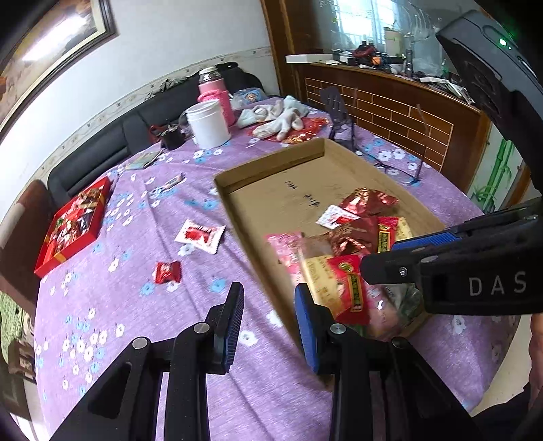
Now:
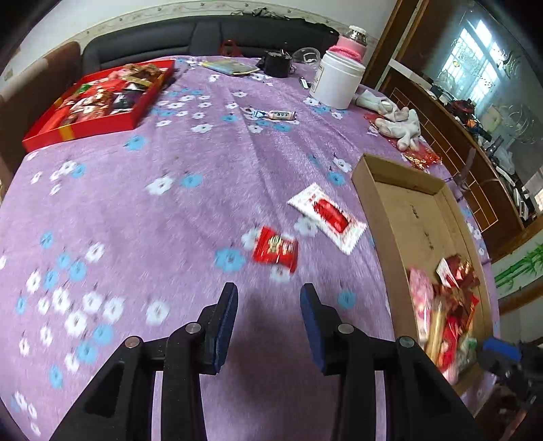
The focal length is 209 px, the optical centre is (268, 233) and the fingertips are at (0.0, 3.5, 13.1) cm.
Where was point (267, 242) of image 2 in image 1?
[160, 270]
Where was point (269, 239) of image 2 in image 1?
[161, 268]
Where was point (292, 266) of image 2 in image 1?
[176, 278]
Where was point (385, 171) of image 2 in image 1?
[242, 174]
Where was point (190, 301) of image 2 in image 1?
[132, 318]
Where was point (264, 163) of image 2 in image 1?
[160, 224]
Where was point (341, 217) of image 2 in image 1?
[203, 232]
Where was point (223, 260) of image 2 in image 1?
[144, 290]
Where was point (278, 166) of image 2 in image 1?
[169, 221]
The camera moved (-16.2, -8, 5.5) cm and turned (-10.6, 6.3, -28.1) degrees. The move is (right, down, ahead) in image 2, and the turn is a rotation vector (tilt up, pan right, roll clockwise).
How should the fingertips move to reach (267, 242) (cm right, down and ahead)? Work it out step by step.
In image 1: (160, 270)
Lens distortion: too large to triangulate
Estimated depth: about 17.1 cm
Right of the camera = (x - centre x) * depth / focal length = (267 - 268) * 17.1 / 209 = -0.1 cm
Down from the camera = (y - centre y) * depth / focal length = (242 - 233) * 17.1 / 209 = 0.7 cm
Offset = (right, down, depth) - fingertips = (-0.1, 0.7, 17.1) - (0.0, 3.5, 13.1) = (-0.1, -2.8, 4.0) cm
Between the fingers? no
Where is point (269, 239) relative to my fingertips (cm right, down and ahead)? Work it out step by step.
In image 1: (161, 268)
Lens distortion: too large to triangulate
Estimated depth: about 17.2 cm
Right of the camera = (x - centre x) * depth / focal length = (269 - 268) * 17.2 / 209 = 0.1 cm
Down from the camera = (y - centre y) * depth / focal length = (239 - 233) * 17.2 / 209 = 0.5 cm
Offset = (right, down, depth) - fingertips = (0.1, 0.5, 17.2) - (0.0, 3.5, 13.1) = (0.1, -3.0, 4.1) cm
Between the fingers? no
